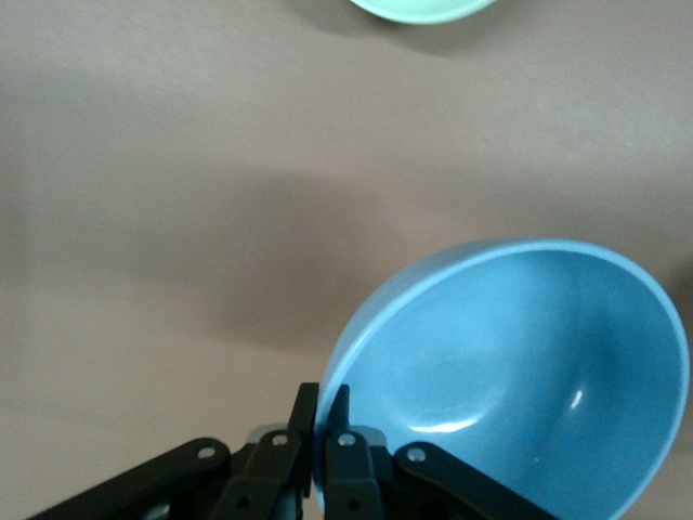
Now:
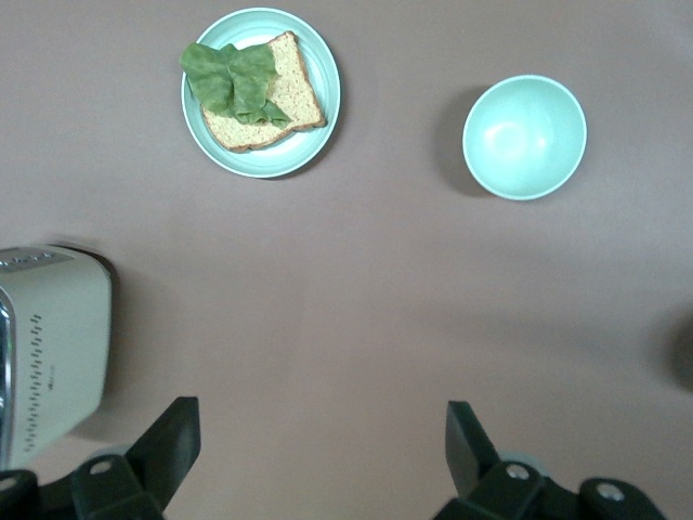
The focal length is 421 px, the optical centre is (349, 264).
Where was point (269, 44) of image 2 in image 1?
out of view
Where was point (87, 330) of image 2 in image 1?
out of view
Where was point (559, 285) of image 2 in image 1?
[485, 214]
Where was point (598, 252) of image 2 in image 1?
[559, 157]
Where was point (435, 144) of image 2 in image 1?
out of view
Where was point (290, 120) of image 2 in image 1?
out of view
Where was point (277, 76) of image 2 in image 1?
out of view
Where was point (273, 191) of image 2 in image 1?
out of view
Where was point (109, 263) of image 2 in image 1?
out of view
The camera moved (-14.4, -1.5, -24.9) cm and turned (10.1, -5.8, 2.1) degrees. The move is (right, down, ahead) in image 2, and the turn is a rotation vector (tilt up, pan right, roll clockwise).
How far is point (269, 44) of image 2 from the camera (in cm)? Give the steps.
Match in image 1: out of view, so can't triangulate
Depth ~ 49.4 cm
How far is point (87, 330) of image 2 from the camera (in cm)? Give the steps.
Match in image 1: out of view, so can't triangulate
Depth ~ 52.2 cm
